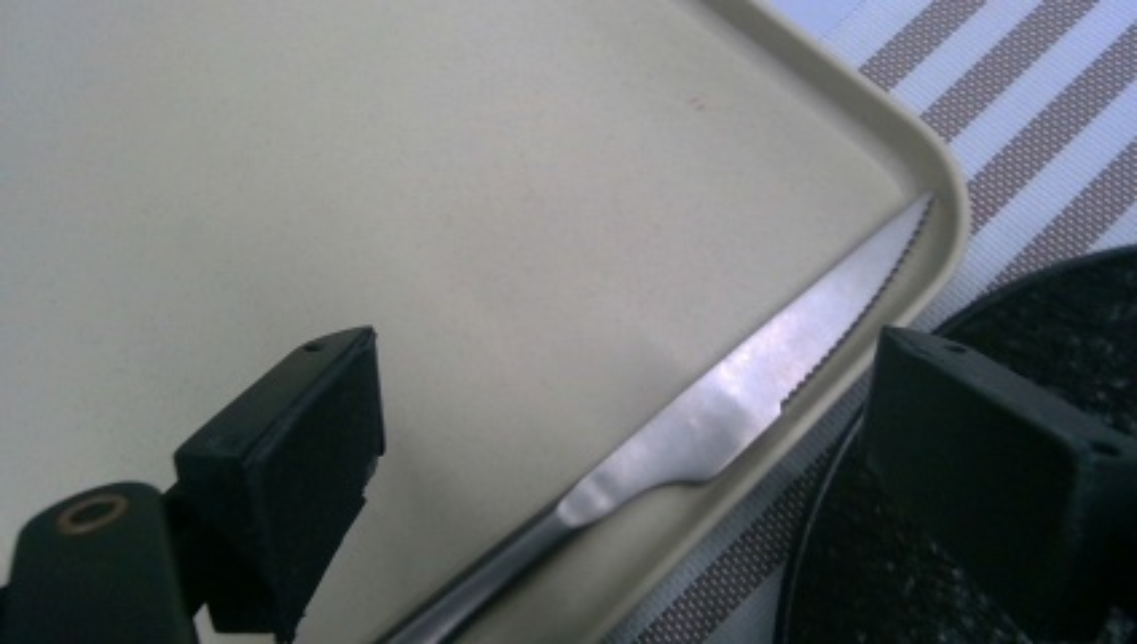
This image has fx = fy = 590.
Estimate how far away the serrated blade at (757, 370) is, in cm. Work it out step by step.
Actual span ≈ 1.8 cm
Edge pixels: (737, 346), (784, 401)
Apparent span = √((784 - 737)² + (401 - 346)²) = 72 px
Depth = focal length × actual span / apparent span = 590 × 1.8 / 72 = 14.8 cm
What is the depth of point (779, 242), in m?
0.162
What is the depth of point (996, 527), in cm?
6.8
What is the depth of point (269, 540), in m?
0.064
